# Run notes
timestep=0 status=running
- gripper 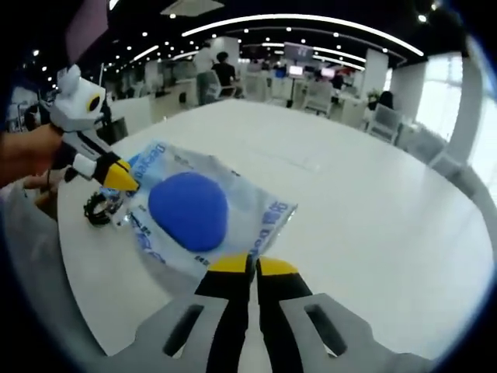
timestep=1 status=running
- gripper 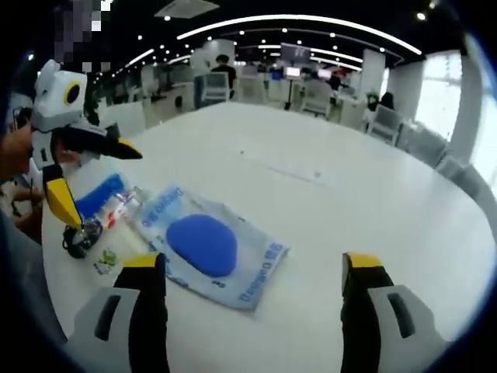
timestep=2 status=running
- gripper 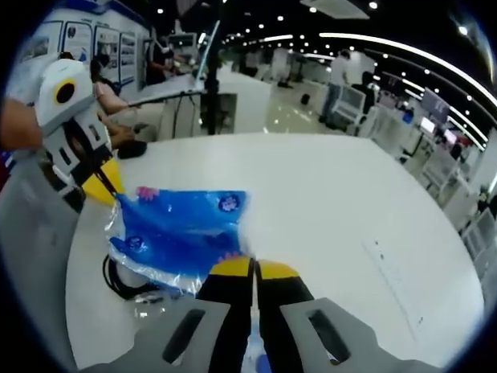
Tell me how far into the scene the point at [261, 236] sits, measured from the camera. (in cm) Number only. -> 27
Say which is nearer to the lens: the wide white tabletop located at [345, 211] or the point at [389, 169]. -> wide white tabletop located at [345, 211]
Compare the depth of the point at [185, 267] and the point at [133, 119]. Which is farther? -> point at [133, 119]
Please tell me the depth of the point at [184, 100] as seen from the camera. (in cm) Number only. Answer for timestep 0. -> 424
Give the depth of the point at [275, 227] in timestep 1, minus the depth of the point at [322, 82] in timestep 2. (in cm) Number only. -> -364
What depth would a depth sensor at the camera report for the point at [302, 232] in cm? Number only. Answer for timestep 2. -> 29
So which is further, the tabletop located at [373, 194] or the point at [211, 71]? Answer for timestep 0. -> point at [211, 71]
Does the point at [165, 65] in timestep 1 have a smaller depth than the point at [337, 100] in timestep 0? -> nope
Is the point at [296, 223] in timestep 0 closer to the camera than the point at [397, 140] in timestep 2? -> yep
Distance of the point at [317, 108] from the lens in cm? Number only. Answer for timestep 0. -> 265
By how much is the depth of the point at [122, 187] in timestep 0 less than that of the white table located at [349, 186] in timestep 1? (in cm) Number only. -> 17
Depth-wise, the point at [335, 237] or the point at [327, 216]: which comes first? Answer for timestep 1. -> point at [335, 237]
